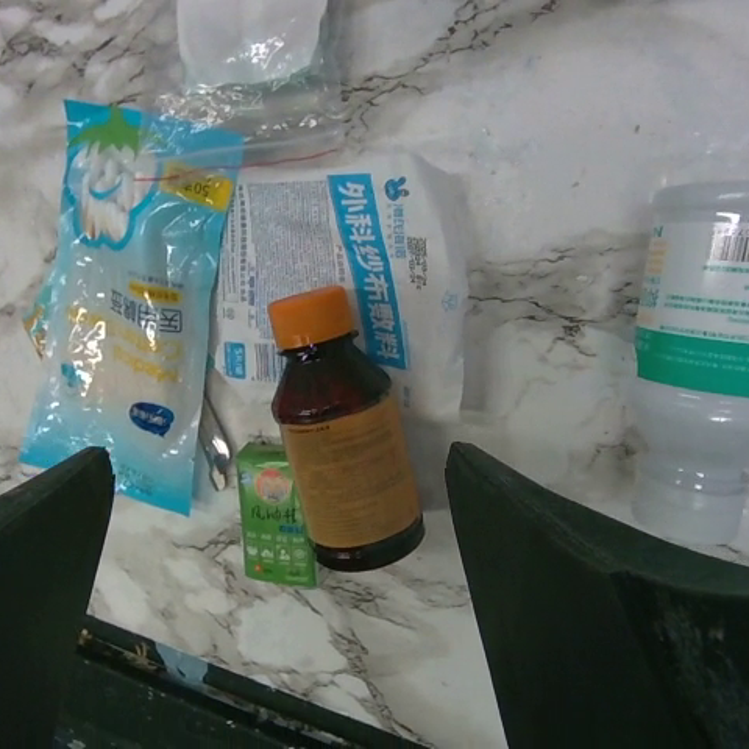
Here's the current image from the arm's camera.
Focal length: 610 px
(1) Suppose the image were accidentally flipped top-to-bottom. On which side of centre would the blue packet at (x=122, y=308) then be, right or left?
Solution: left
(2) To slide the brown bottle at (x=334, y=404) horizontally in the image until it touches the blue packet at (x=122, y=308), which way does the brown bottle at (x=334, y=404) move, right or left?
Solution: left
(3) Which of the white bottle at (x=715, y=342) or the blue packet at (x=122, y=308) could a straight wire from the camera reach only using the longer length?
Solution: the blue packet
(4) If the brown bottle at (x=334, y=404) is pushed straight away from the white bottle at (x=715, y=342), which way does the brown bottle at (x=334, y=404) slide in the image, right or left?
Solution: left
